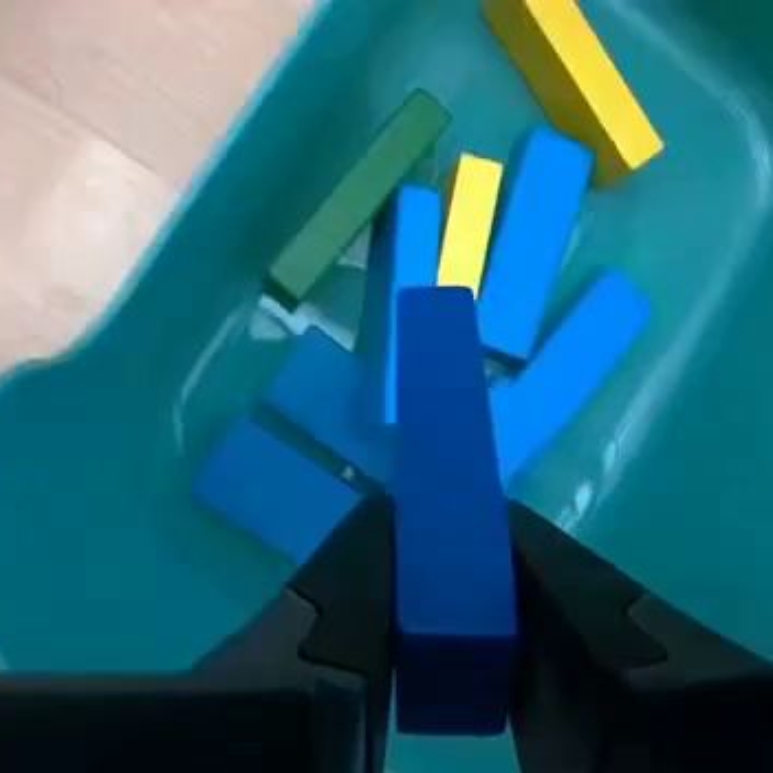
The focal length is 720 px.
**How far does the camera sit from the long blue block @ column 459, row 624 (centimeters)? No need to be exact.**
About 8 centimeters

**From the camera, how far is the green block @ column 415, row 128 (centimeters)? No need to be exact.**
About 22 centimeters

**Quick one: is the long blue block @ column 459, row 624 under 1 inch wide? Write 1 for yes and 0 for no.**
1

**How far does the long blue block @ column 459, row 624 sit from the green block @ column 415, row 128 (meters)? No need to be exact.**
About 0.18 meters

